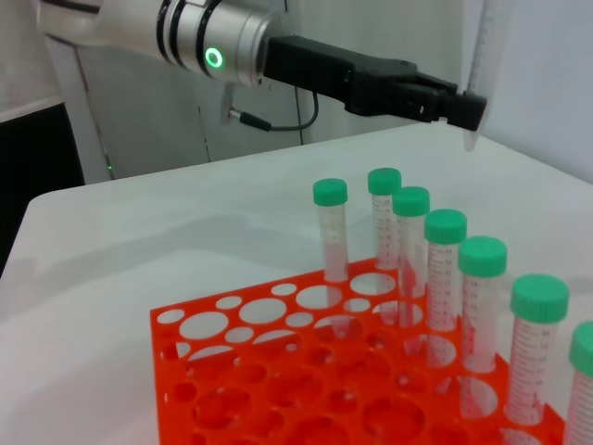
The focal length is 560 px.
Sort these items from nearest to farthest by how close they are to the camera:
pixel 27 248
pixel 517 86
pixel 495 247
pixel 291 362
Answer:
pixel 495 247
pixel 291 362
pixel 27 248
pixel 517 86

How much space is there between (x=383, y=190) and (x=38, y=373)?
278 mm

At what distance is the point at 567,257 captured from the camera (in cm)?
49.3

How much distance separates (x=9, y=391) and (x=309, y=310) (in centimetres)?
21.6

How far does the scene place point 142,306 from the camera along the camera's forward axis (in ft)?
1.560

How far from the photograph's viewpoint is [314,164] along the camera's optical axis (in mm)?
753

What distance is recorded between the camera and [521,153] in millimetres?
728

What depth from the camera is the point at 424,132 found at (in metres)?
0.842

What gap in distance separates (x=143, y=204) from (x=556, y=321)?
53.3cm

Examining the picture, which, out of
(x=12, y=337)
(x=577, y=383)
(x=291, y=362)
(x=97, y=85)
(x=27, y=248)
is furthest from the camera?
(x=97, y=85)

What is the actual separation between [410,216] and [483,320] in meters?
0.082

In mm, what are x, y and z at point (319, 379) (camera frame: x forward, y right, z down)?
(320, 9, 89)

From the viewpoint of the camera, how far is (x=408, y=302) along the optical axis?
0.365 m

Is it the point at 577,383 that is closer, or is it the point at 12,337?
the point at 577,383

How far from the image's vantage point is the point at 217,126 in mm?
2062

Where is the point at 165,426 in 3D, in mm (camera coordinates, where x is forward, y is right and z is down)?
(287, -70, 103)

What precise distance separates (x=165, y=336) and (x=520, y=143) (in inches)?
21.72

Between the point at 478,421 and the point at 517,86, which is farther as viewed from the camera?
the point at 517,86

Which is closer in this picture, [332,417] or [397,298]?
[332,417]

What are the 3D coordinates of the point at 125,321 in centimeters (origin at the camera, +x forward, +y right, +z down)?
(45.7, -14.4, 7.9)

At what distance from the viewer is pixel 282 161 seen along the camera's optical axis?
2.539ft

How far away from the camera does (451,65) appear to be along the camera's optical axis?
41.16 inches

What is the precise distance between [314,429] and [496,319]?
0.359 feet
